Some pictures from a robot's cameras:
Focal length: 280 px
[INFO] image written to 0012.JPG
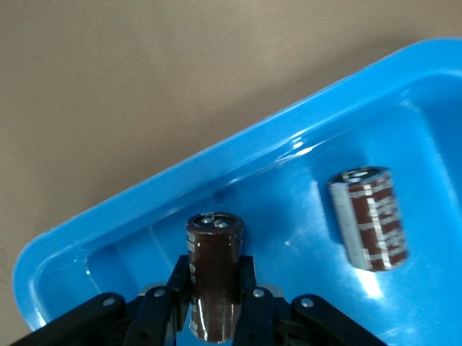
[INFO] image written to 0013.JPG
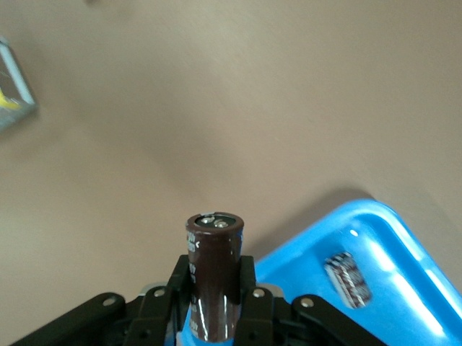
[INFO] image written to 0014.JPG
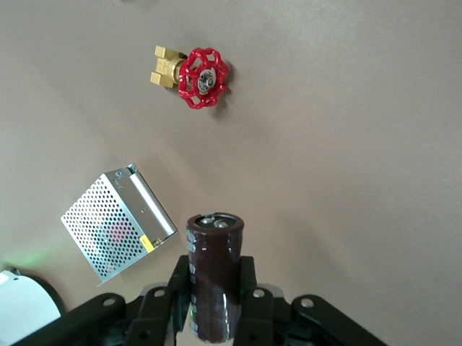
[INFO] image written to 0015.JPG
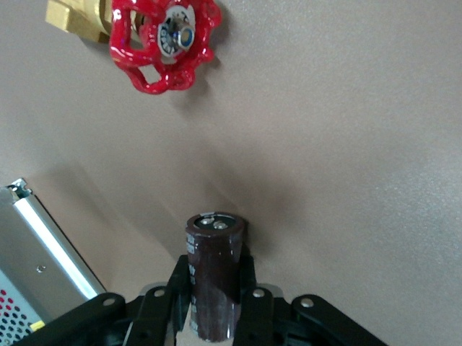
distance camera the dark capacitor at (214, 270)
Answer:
13 cm
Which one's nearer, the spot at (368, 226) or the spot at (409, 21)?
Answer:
the spot at (409, 21)
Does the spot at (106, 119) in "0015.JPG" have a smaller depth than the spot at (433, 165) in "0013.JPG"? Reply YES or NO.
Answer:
YES
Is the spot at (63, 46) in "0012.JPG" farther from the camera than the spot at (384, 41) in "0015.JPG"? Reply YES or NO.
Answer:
YES
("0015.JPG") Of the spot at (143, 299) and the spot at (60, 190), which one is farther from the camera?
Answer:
the spot at (60, 190)
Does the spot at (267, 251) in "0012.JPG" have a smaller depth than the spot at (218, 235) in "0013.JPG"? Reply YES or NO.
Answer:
NO
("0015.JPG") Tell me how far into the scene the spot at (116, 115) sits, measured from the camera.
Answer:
15 cm
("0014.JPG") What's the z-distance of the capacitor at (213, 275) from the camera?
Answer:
14 cm
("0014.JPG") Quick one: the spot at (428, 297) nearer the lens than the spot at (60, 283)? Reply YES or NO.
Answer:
YES
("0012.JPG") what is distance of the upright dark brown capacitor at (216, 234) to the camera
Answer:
13 cm
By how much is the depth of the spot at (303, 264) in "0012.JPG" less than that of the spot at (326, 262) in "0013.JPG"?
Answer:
13 cm
